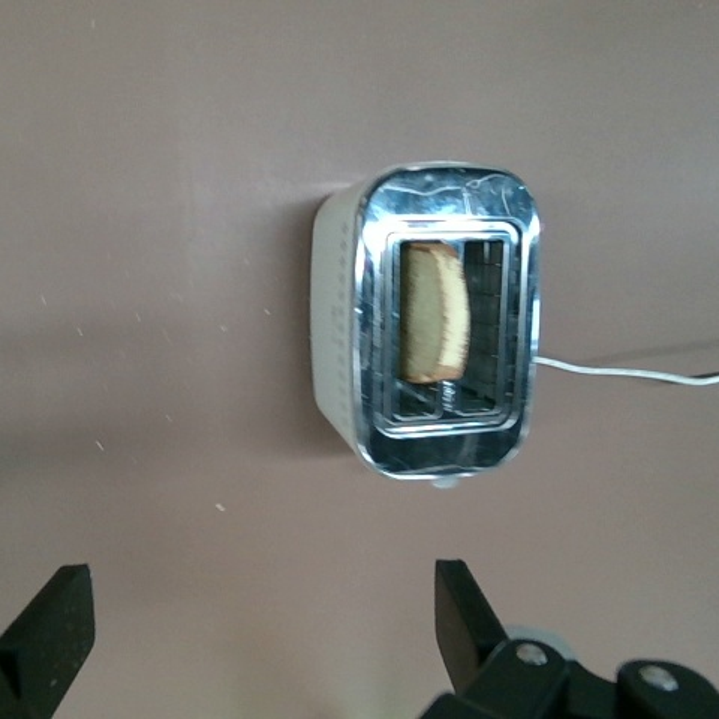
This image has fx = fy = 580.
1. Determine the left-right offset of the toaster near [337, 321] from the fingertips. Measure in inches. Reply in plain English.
The left/right gap between the gripper fingers and the toaster near [337, 321] measures 1.7 in right.
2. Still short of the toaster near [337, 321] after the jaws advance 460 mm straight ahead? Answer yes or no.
No
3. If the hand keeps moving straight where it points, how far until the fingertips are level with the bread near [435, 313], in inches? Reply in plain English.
To be level with the bread near [435, 313], the gripper must still advance 10.4 in.
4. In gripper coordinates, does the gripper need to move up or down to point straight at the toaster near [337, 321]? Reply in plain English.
In the gripper's own frame, the vertical direction toward the toaster near [337, 321] is up.
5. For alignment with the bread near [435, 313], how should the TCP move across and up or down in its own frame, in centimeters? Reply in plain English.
To line the gripper up with the bread near [435, 313] in its own frame, it should move 10.9 cm right and 6.4 cm up.
